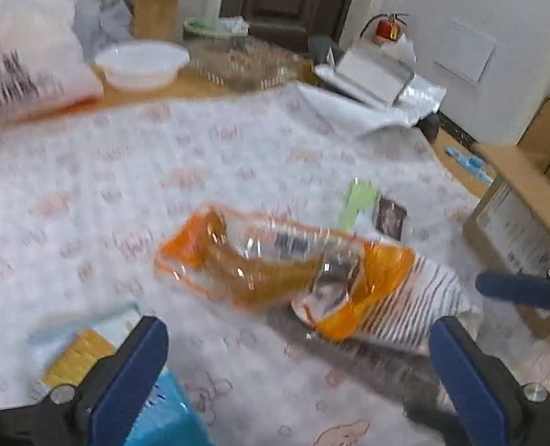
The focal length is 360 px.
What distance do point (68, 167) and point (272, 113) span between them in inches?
10.65

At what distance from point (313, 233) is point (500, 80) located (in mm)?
1675

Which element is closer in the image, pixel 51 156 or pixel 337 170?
pixel 51 156

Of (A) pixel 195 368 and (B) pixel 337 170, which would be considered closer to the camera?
(A) pixel 195 368

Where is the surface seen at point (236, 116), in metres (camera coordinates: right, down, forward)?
(-0.049, -0.133, 0.432)

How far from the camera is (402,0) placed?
1739 mm

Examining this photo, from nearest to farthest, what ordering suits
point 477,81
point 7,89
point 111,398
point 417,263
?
point 111,398 → point 417,263 → point 7,89 → point 477,81

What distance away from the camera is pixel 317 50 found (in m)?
0.588

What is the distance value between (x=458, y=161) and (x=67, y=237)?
516 mm

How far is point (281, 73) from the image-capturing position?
1.711 feet

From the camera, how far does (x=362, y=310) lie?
0.217 metres

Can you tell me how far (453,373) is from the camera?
0.089m

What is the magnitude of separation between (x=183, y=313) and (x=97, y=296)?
6.2 cm

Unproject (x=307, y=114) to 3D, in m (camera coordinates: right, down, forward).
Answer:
(0.044, -0.150, 0.476)

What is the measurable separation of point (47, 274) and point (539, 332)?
42.5 centimetres

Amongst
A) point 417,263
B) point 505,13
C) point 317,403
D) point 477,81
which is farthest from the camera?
point 477,81

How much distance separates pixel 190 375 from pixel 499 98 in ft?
5.864

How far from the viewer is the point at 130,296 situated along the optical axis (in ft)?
0.743

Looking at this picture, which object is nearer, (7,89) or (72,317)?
(72,317)

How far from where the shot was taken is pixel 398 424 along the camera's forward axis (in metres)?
0.193

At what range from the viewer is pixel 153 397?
0.478 ft

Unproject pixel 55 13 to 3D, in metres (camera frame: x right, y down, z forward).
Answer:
(-0.257, -0.239, 0.298)

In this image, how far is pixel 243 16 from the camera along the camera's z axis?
1819mm
